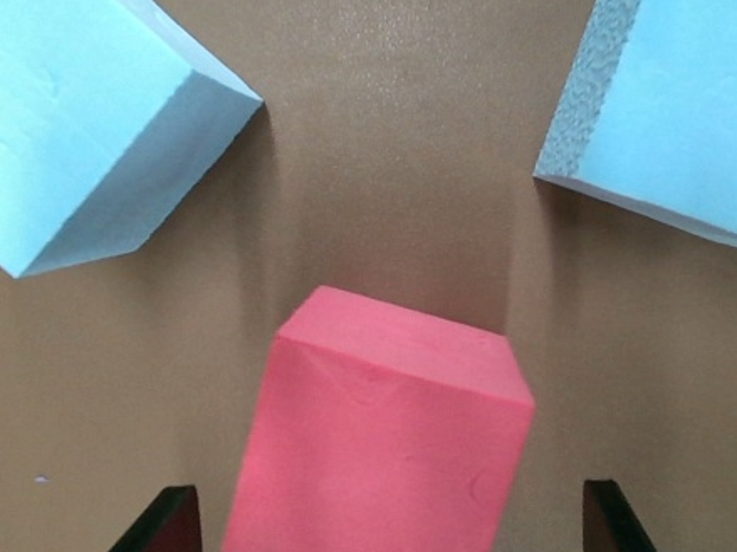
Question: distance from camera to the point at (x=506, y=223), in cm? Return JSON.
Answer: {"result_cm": 19.3}

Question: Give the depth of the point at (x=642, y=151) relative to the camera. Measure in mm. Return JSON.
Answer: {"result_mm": 131}

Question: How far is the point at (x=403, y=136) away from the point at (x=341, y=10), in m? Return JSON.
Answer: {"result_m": 0.041}

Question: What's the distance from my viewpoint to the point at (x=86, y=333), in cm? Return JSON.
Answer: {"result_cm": 21.1}

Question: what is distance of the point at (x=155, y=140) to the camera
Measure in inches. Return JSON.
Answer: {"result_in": 5.8}

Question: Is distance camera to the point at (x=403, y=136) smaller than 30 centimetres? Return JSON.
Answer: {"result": true}

